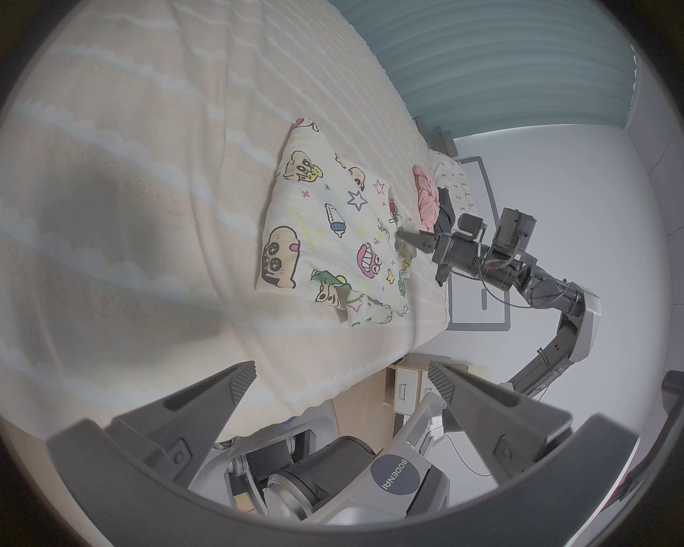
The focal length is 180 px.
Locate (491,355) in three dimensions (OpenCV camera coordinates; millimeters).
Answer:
(1087, 596, 1039)

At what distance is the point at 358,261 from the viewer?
20.3 centimetres

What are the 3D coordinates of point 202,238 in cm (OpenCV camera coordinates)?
(-10.0, -2.5, 11.3)

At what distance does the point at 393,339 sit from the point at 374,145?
0.455m

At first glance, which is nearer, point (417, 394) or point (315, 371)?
point (315, 371)

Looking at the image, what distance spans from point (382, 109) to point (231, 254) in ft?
2.328

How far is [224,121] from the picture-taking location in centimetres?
11.8

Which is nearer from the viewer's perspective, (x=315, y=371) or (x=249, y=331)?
(x=249, y=331)

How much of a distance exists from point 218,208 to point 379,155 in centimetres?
41.8

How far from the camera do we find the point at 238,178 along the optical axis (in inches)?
5.46

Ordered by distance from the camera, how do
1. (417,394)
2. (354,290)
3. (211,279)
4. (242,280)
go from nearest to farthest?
(211,279) → (242,280) → (354,290) → (417,394)

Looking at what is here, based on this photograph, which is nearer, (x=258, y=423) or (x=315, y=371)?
(x=258, y=423)

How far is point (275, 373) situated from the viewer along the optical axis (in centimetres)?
15.5

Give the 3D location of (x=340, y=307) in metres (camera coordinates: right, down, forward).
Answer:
(-0.001, 0.043, 0.234)

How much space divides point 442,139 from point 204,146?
80.84 inches

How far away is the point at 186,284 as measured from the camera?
0.104 meters

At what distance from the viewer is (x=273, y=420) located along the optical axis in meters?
0.151

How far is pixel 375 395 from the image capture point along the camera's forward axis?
1.183 metres

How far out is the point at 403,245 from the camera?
33.4cm

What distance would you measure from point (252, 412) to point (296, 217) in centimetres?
18.0

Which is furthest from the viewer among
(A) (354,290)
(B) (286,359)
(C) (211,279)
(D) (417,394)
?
(D) (417,394)

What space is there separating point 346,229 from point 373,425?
1566 millimetres

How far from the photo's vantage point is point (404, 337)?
1.465ft
